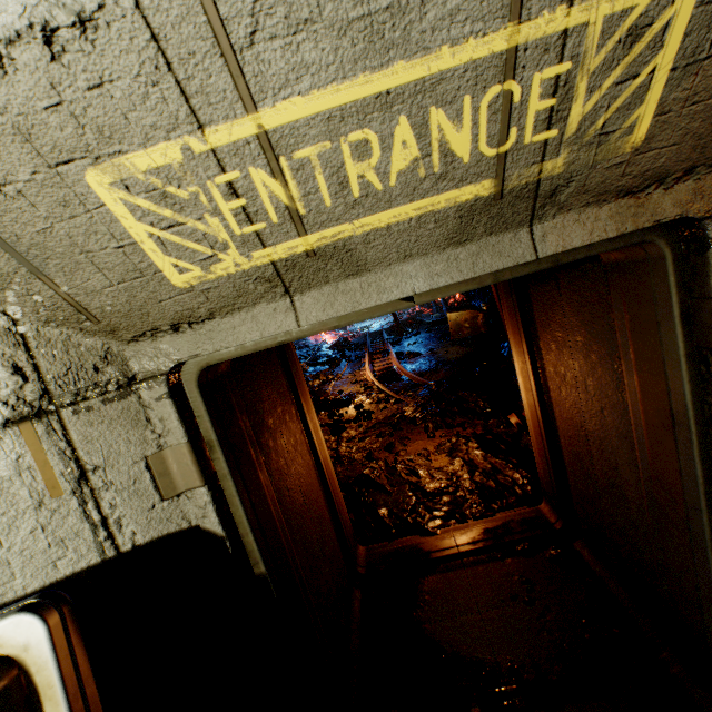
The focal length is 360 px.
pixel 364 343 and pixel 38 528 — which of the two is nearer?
pixel 38 528

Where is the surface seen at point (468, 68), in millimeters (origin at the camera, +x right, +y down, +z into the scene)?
(263, -669, 828)

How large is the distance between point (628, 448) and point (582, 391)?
1.40 feet

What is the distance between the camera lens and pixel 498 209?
1.13m

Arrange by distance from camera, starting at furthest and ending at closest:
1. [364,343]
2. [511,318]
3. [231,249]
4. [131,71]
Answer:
[364,343] > [511,318] > [231,249] > [131,71]

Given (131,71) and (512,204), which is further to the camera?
(512,204)

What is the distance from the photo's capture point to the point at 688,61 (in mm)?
892

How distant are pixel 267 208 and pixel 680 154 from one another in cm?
125

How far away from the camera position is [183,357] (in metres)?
1.32

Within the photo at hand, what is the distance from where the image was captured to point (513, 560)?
2.98 m

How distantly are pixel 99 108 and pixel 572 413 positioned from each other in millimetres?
2841

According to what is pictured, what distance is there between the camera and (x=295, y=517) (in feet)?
7.40

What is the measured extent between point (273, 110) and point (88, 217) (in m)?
0.57

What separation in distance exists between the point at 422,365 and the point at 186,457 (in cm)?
888

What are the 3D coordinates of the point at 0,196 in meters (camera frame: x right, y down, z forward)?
(-0.87, -0.39, 0.87)

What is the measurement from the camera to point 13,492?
1.14 meters

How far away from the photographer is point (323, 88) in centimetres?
81

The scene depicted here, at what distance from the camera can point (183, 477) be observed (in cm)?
140

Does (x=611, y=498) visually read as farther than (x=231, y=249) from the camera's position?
Yes

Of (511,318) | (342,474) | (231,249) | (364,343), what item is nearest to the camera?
(231,249)

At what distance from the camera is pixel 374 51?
777 millimetres

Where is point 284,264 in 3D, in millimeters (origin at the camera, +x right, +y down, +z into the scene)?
(-232, -297, 1153)

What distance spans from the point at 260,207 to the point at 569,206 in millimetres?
977
